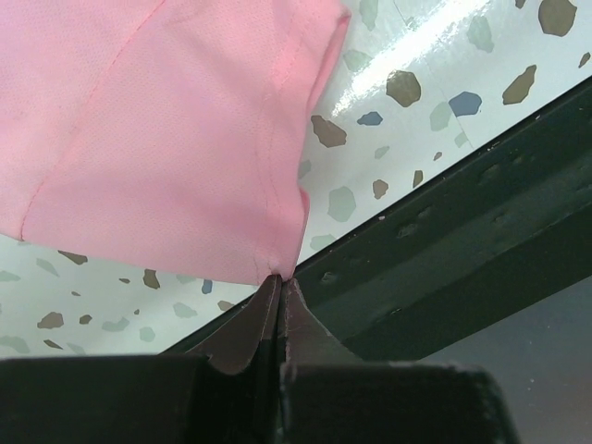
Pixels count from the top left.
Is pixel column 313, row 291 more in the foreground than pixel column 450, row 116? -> no
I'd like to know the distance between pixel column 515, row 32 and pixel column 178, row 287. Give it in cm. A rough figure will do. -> 22
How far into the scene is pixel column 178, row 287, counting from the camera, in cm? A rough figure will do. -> 22
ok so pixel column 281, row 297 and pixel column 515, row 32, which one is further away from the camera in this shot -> pixel column 515, row 32
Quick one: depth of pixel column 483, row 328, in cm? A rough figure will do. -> 24
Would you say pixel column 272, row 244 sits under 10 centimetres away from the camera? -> no
